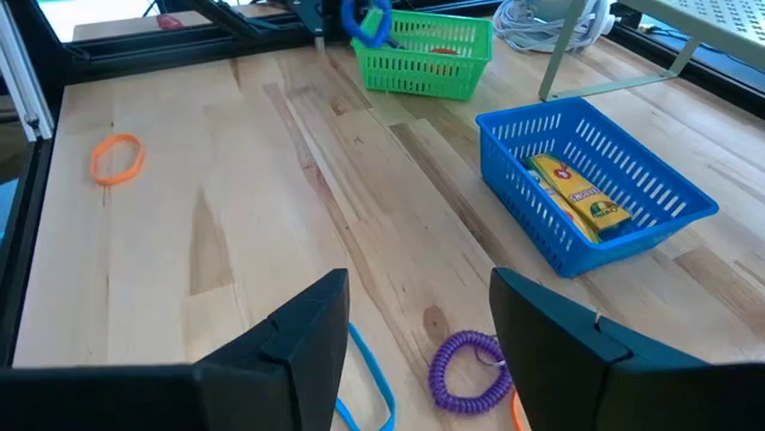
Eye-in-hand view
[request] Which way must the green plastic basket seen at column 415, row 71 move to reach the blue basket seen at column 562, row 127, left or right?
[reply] right
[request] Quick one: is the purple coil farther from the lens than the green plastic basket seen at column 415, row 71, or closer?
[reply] closer
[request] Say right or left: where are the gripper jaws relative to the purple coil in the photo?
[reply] left
